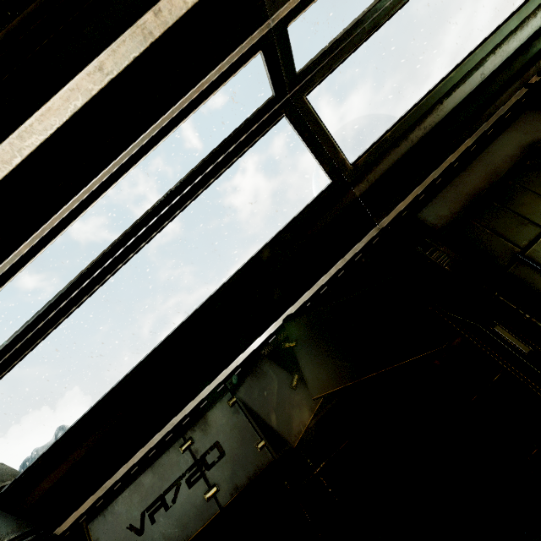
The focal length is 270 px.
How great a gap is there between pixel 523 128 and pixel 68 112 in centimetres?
318

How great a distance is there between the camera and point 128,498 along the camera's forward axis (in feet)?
7.04

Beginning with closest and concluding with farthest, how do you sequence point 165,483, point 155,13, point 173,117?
point 155,13 < point 173,117 < point 165,483

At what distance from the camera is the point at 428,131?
2.16 metres

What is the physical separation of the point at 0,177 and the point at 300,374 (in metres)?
2.04

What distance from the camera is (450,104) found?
216cm

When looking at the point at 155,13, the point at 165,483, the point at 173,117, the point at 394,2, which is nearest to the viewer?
the point at 155,13

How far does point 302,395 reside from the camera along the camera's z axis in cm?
202

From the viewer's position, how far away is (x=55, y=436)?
40688 millimetres

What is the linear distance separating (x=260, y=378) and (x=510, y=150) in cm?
273

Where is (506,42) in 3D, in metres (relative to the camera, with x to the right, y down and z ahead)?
(1.88, -1.81, 2.15)

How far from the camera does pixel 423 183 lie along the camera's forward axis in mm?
2256

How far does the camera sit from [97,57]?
1123mm

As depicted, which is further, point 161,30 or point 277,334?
point 277,334

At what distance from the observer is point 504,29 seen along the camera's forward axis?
6.96 ft

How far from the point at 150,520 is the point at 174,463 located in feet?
1.34

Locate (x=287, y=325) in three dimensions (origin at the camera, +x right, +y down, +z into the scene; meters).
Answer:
(0.14, 0.45, 2.19)

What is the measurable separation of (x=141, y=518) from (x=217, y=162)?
271cm

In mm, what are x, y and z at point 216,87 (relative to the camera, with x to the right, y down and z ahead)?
(-300, -1022, 1511)

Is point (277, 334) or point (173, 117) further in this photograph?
point (277, 334)

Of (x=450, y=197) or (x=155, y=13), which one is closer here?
(x=155, y=13)

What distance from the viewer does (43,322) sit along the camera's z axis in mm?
1803

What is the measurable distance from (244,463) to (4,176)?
7.30 ft
